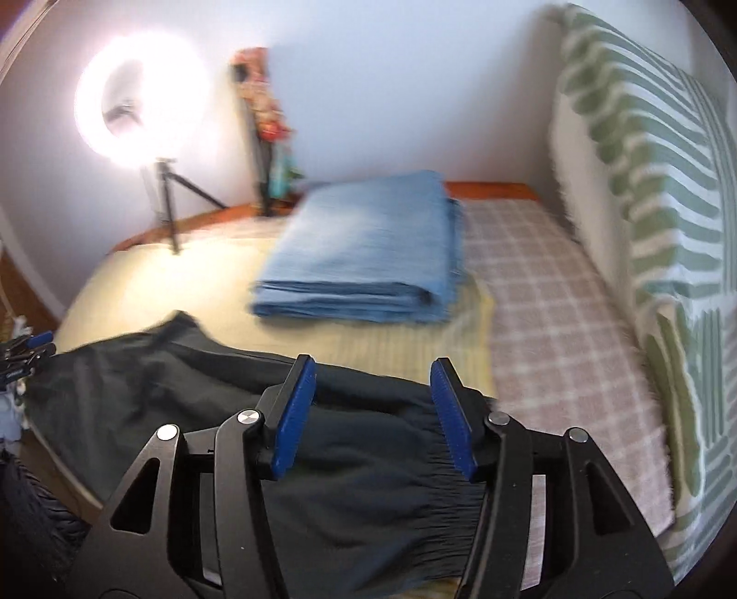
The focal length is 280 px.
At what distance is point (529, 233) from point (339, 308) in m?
0.312

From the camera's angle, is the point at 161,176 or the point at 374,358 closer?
the point at 374,358

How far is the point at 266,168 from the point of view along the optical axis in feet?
1.464

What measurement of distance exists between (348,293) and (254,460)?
0.797ft

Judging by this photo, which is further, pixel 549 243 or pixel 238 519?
pixel 549 243

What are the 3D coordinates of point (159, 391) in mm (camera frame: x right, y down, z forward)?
(-244, 117, 250)

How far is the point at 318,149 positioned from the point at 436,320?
388mm

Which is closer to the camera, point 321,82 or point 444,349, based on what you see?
point 444,349

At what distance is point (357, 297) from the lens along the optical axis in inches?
11.59

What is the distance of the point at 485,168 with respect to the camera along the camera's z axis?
0.498 metres

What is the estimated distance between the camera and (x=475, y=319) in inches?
11.44

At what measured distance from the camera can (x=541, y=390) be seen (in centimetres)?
22.9

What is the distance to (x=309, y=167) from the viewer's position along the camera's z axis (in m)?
0.500

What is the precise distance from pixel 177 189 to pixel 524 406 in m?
0.751

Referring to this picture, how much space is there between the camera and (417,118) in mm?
436

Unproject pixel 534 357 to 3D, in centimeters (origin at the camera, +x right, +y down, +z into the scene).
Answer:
(17.1, 6.9, 25.4)

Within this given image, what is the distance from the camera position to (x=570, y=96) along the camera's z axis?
28.0 cm

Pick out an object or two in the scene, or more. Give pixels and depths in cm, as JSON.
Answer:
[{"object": "pink checked sheet", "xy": [552, 300], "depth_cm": 29.8}]
